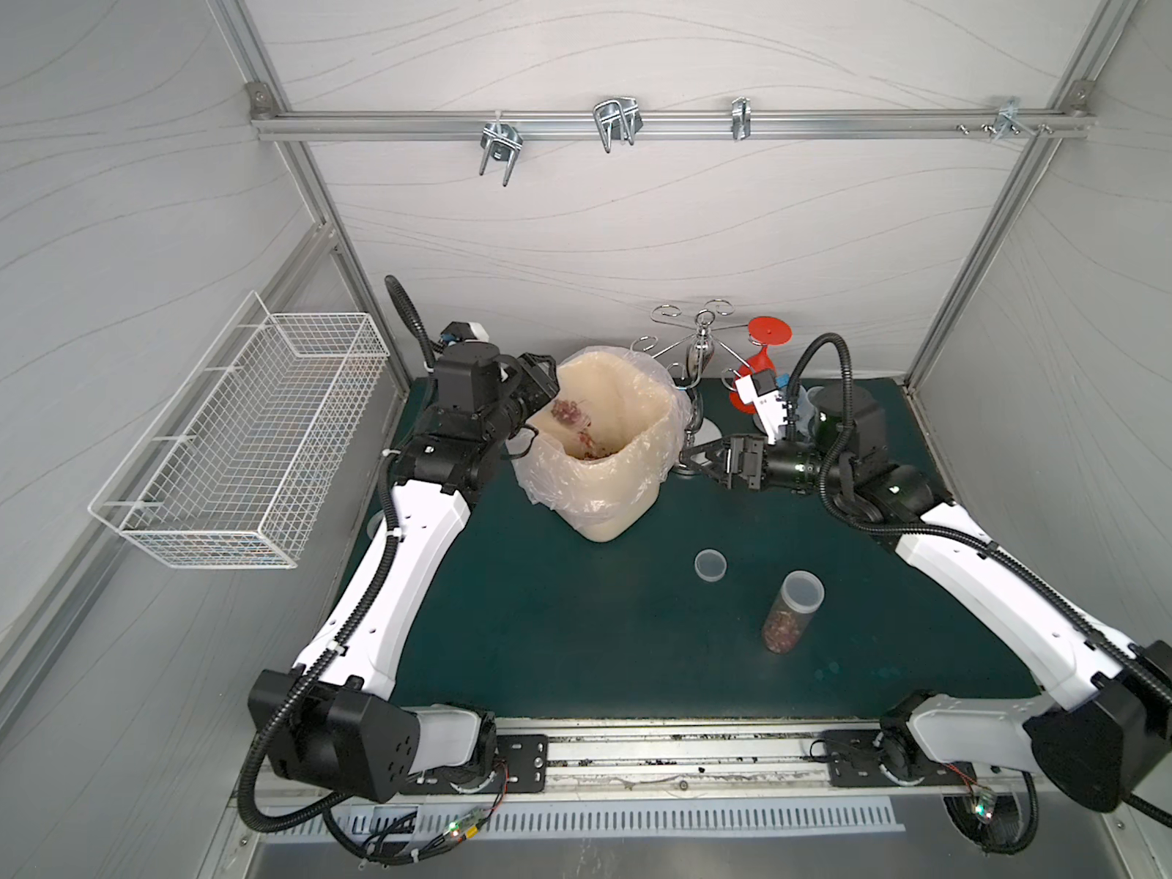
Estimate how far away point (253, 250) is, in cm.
81.1
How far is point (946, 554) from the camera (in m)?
0.49
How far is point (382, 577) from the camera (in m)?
0.44
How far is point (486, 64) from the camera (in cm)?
78.6
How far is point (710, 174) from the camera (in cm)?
90.3
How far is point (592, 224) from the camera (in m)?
0.96
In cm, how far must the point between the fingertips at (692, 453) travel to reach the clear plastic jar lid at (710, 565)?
32.8
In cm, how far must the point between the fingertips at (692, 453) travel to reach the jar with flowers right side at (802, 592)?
25.2
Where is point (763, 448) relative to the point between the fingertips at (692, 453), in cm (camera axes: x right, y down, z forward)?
7.6, -0.9, -7.5
